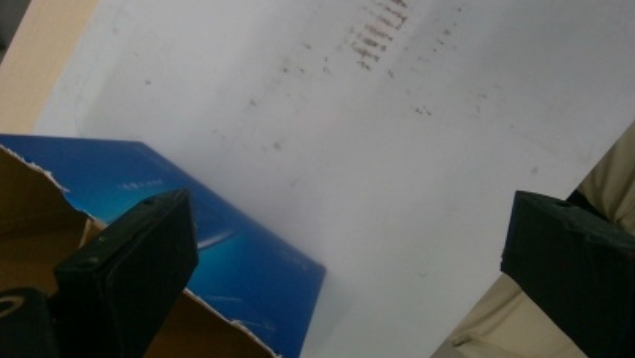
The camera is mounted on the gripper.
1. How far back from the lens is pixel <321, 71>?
about 341 millimeters
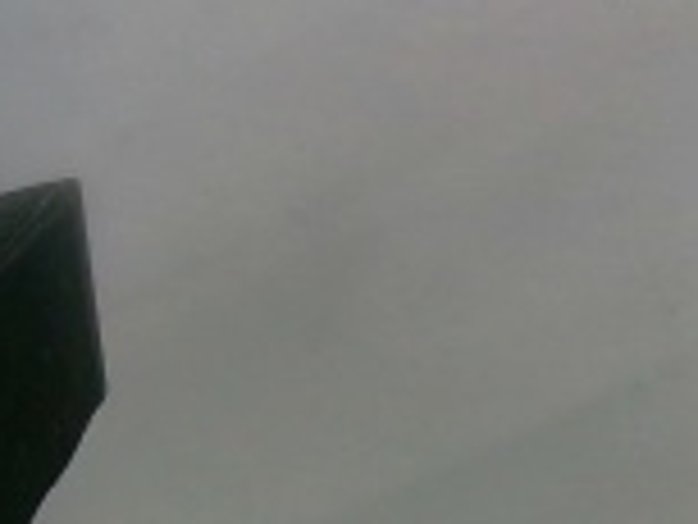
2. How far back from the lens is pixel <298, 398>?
about 205 millimeters
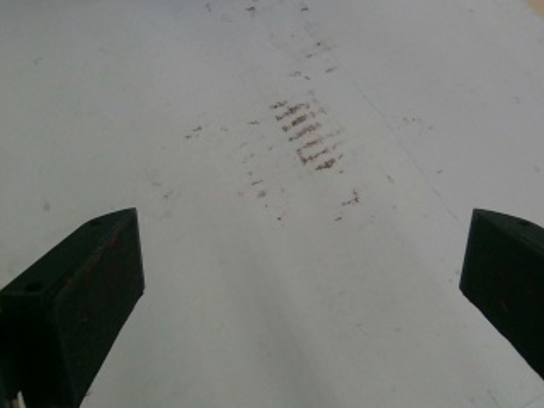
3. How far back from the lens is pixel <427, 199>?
about 269 millimeters
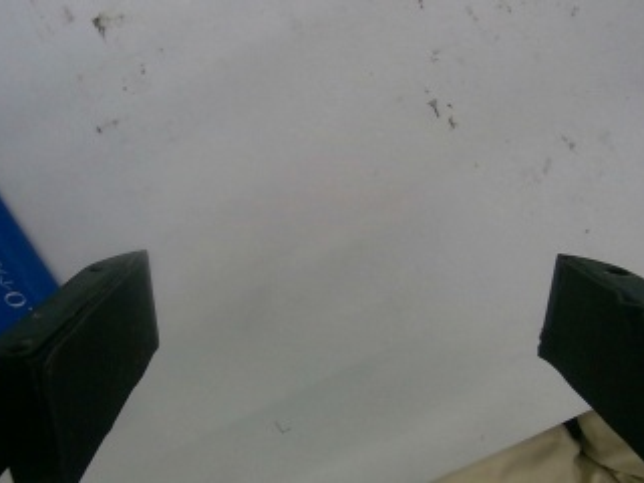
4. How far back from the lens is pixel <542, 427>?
about 214 millimeters
